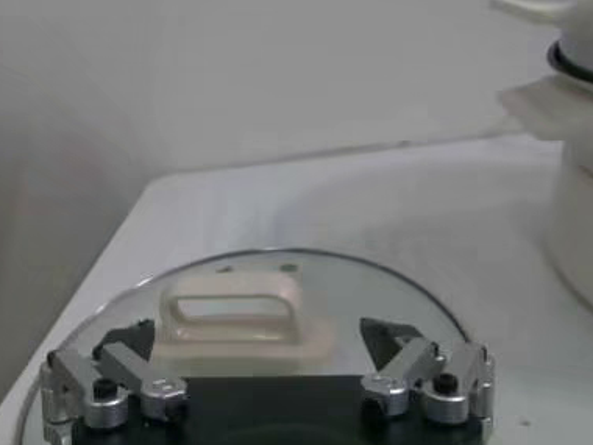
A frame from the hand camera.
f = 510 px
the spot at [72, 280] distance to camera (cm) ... 75
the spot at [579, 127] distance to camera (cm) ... 28
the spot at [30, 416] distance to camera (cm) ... 30
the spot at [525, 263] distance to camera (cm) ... 40
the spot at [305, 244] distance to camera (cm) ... 46
